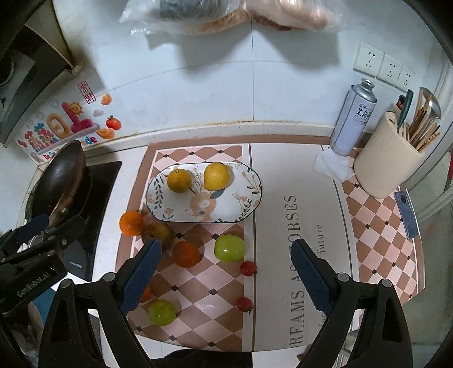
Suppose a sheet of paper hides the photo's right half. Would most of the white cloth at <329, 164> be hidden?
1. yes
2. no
1. yes
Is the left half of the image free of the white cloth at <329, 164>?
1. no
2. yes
2. yes
